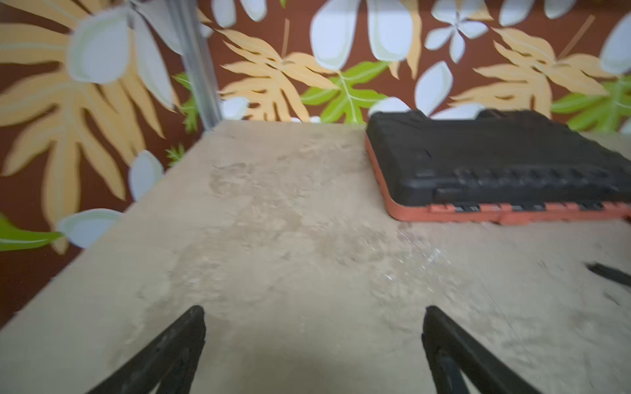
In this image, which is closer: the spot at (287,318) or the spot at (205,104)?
The spot at (287,318).
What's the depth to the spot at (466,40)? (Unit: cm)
Around 39.4 cm.
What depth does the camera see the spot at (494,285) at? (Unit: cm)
Around 19.8 cm.
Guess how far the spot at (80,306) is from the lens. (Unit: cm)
Around 19.0 cm.
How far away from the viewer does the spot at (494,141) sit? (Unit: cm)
Around 27.2 cm.
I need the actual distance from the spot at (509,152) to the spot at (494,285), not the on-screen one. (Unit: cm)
Around 14.6 cm.
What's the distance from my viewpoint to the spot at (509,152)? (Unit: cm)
Around 25.1 cm.
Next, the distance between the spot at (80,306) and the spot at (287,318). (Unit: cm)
Around 18.1 cm.
